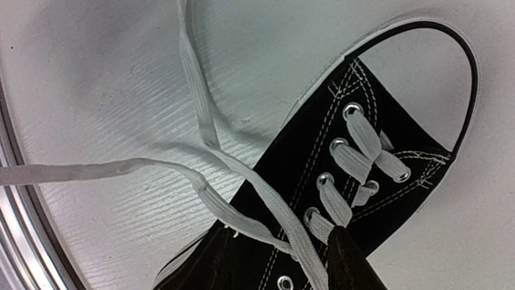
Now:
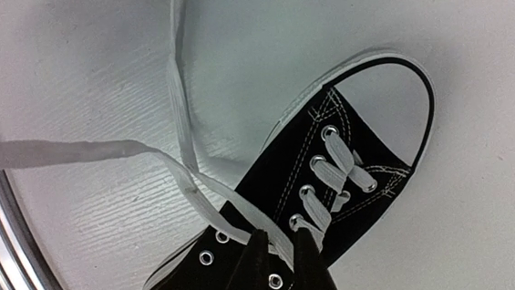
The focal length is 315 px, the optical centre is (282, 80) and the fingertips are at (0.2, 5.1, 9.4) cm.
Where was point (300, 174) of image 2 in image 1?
[318, 161]
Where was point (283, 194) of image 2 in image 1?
[299, 184]
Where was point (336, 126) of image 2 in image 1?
[360, 103]
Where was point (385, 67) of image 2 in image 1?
[417, 32]
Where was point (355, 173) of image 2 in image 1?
[383, 160]
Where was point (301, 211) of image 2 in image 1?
[317, 204]
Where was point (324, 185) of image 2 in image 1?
[345, 174]
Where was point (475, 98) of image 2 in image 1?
out of view
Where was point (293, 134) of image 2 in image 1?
[311, 114]
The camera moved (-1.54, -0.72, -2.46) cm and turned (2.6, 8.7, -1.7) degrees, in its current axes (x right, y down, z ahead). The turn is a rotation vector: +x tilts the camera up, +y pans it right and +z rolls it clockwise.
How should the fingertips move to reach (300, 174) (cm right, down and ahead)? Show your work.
Match in image 1: (318, 161)
Lens distortion: small
Corrected for the turn = (318, 161) rotated by (-2.6, -8.7, 1.7) degrees = (268, 176)
Shift in x = 268 - 300 = -32 px
Pixels from centre = 268 - 282 = -14 px
Depth = (focal length · move right - pixels from centre · move ahead) / shift = (315 · (-1.54) - (-14) · (-2.46)) / (-32) = (-485.1 - 34.44) / (-32) = -519.54 / (-32) = 16.2 cm
Right of the camera ≈ 1.0 cm
Down from the camera ≈ 5.0 cm
Offset = (right, down, depth) - fingertips = (1.0, 5.0, 16.2) - (0.2, 5.1, 9.4) = (0.8, -0.1, 6.8) cm
If I closed now, would that point be between the fingertips? no
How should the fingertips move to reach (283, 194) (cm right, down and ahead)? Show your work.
Match in image 1: (299, 184)
Lens distortion: small
Corrected for the turn = (299, 184) rotated by (-2.6, -8.7, 1.7) degrees = (248, 200)
Shift in x = 248 - 283 = -35 px
Pixels from centre = 248 - 282 = -34 px
Depth = (focal length · move right - pixels from centre · move ahead) / shift = (315 · (-1.54) - (-34) · (-2.46)) / (-35) = (-485.1 - 83.64) / (-35) = -568.74 / (-35) = 16.2 cm
Right of the camera ≈ 0.0 cm
Down from the camera ≈ 6.2 cm
Offset = (right, down, depth) - fingertips = (0.0, 6.2, 16.2) - (0.2, 5.1, 9.4) = (-0.2, 1.1, 6.8) cm
If I closed now, would that point be between the fingertips? no
